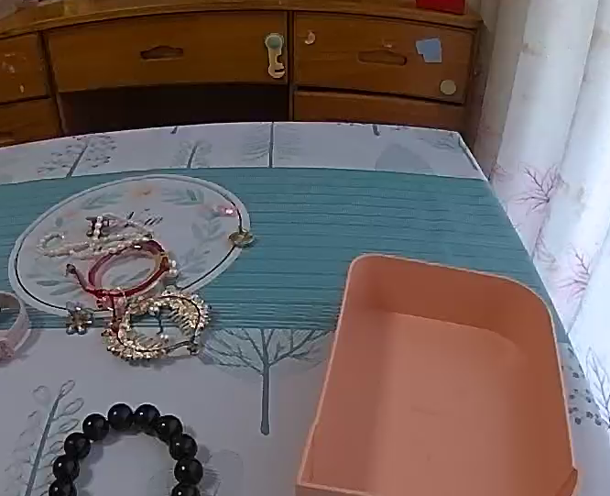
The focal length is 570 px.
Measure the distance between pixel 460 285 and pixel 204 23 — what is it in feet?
2.81

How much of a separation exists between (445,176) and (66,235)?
0.36 meters

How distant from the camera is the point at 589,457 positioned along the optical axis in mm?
287

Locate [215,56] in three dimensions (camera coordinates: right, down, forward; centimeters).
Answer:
(-16.3, -38.6, 105.5)

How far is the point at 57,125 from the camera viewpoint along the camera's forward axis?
115.3 cm

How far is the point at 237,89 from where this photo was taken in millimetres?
1099

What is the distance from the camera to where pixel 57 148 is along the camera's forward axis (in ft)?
2.01

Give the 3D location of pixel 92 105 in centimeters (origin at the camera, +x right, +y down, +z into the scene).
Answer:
(-44.0, -32.9, 113.0)

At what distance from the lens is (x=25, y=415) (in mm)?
300

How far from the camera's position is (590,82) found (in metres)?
0.53

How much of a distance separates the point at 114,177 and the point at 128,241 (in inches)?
5.80

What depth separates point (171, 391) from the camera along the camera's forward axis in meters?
0.32

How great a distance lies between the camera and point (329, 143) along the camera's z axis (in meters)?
0.60

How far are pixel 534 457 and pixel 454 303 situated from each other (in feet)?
0.39

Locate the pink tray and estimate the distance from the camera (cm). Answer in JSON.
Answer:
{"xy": [435, 401], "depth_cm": 31.6}

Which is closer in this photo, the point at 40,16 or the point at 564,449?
the point at 564,449

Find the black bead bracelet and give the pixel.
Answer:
(127,479)

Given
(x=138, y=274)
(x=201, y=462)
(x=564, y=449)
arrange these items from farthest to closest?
(x=138, y=274), (x=201, y=462), (x=564, y=449)

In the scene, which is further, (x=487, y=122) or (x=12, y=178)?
(x=487, y=122)
